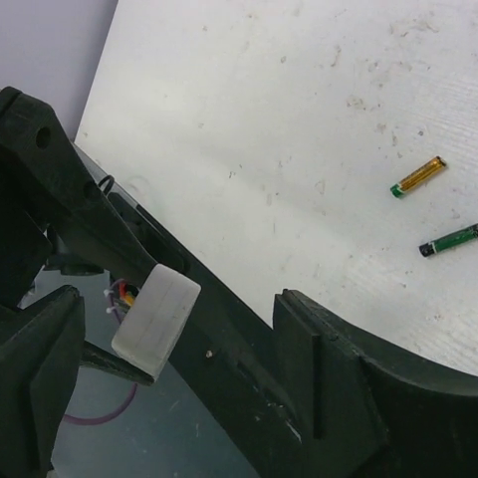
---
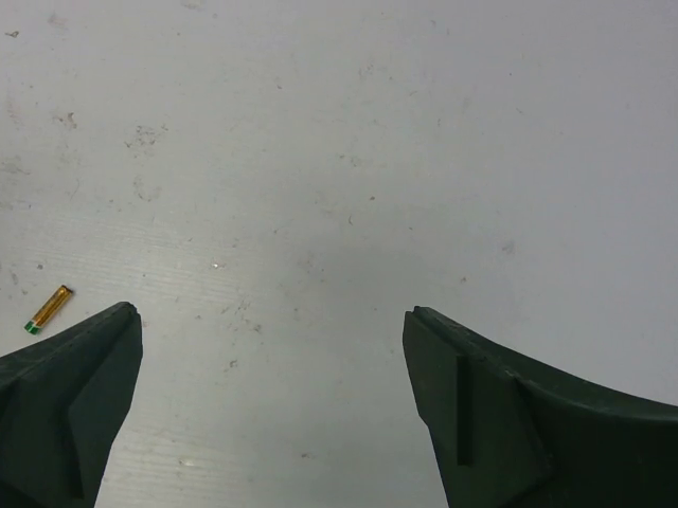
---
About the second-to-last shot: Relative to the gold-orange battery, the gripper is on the left.
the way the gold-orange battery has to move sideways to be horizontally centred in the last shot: right.
